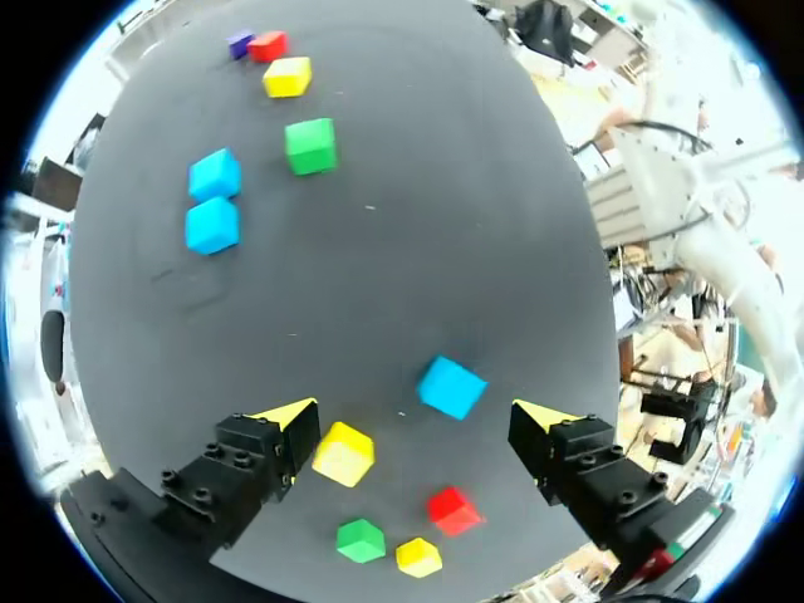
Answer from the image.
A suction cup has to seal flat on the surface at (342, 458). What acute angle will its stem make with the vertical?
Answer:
2 deg
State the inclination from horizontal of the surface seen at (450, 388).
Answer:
4 deg
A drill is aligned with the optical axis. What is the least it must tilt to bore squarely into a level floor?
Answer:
7 deg
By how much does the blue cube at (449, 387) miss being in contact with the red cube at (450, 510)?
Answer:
8.0 cm
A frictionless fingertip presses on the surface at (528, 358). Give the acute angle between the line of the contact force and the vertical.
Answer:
0 deg
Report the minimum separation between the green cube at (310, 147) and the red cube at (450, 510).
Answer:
26.6 cm
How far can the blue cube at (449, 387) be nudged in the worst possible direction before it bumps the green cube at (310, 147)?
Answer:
15.2 cm
